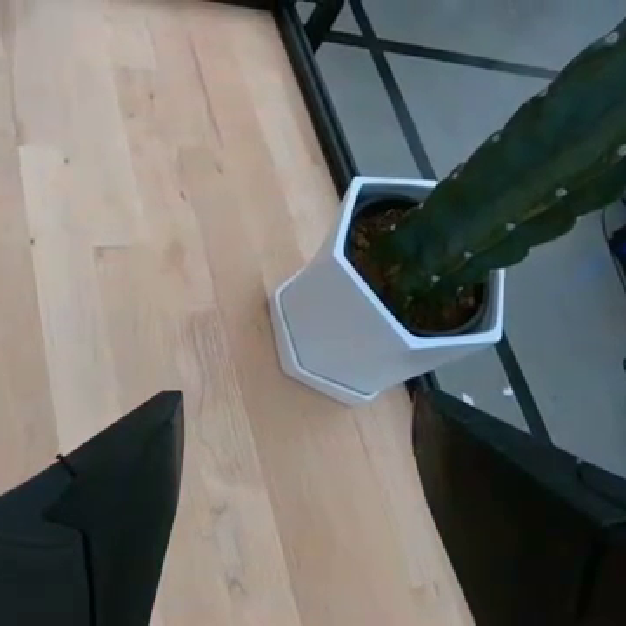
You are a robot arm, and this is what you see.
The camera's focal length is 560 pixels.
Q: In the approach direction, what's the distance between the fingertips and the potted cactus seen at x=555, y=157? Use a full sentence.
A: In the gripper's forward direction, the gap from the tips to the potted cactus seen at x=555, y=157 measures 185 millimetres.
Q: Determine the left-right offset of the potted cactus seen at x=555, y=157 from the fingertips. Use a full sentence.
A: Seen from the wrist camera, the potted cactus seen at x=555, y=157 is offset from the fingertips by 141 millimetres right.
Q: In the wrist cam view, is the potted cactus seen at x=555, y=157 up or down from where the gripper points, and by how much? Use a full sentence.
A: In the eye-in-hand camera, the up/down gap between the gripper's aim and the potted cactus seen at x=555, y=157 is 33 millimetres up.
